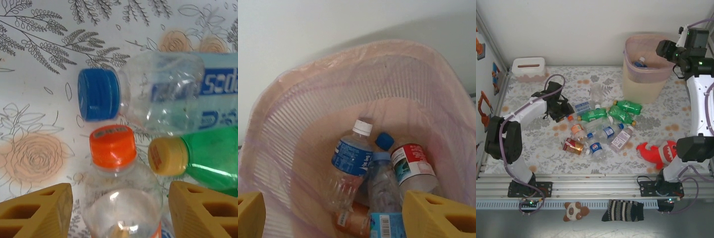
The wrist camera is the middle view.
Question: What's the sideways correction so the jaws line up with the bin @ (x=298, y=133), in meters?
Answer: From here, 0.057 meters to the left.

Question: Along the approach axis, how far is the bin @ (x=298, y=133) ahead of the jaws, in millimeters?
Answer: Looks like 252 millimeters.

